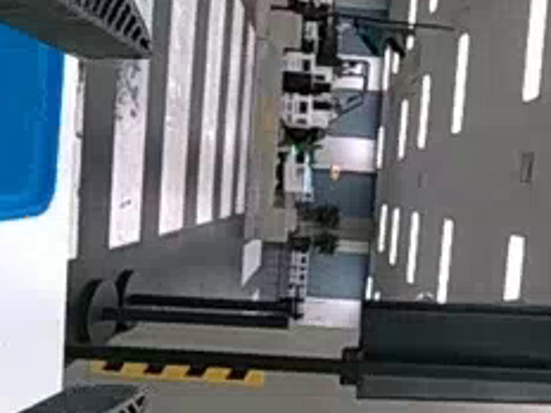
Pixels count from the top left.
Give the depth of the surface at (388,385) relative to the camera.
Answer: The range from the camera to the surface at (388,385) is 157.9 cm.
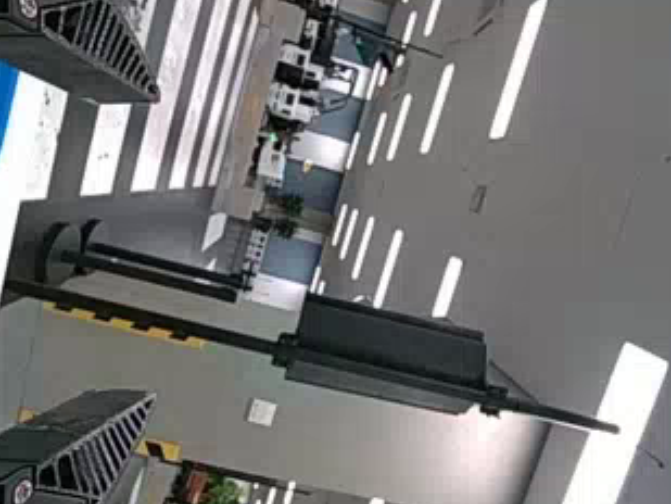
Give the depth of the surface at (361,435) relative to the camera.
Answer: The range from the camera to the surface at (361,435) is 235.4 cm.
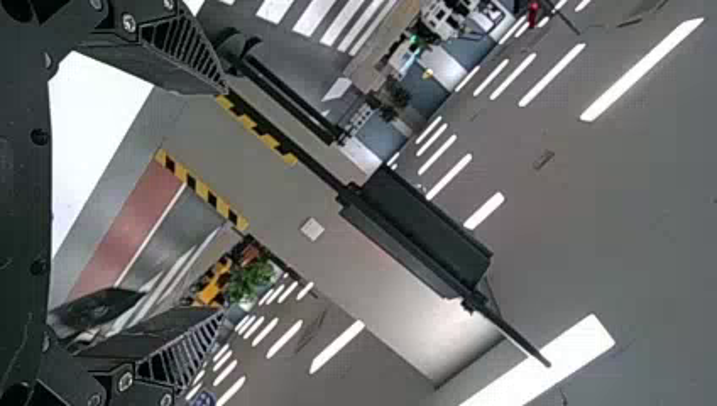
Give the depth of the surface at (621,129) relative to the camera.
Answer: The range from the camera to the surface at (621,129) is 314.9 cm.
